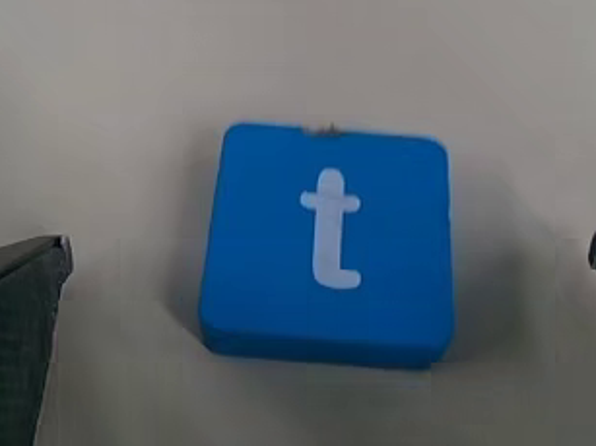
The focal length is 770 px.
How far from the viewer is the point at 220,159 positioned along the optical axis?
0.111 meters

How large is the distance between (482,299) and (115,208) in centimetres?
5.7

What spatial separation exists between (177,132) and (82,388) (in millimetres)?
44

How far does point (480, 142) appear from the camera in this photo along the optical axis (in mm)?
123

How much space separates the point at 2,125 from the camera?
0.127 meters

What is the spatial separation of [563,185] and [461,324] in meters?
0.029

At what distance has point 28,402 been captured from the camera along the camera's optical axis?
0.084 m

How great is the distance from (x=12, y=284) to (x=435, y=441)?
0.189 ft

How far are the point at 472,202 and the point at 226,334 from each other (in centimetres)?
4.5

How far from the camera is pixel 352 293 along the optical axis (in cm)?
10.0

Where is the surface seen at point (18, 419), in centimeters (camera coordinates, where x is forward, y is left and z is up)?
(8.2, 3.0, -2.1)

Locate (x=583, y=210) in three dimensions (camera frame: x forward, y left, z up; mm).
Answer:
(117, -44, 2)

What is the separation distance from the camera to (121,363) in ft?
0.346

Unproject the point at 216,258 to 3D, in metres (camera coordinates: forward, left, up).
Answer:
(0.102, 0.011, -0.005)

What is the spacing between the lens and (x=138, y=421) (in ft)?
0.335

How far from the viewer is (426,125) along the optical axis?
12.5 cm

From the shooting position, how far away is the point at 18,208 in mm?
118
